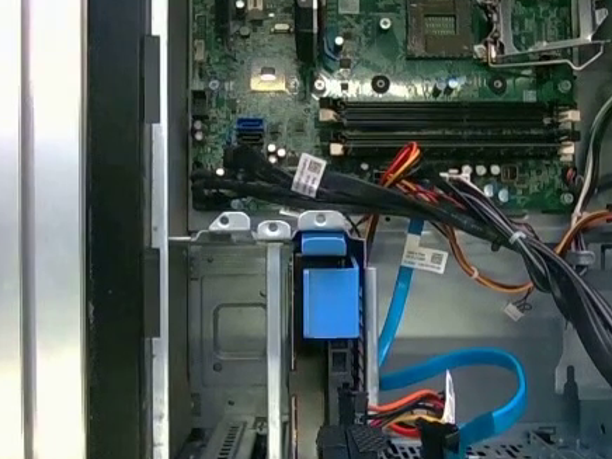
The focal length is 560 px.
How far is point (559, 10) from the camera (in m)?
0.36
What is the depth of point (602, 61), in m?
0.35
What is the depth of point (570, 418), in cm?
36.6
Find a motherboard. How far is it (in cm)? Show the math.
Location: (368, 24)
Endpoints: (190, 48), (571, 53)
Span in the image = √((571 − 190)² + (53 − 48)²) = 381 px
Actual span ≈ 23.7 cm
Depth = focal length × actual span ÷ span in the image = 560 × 23.7 ÷ 381 = 34.8 cm
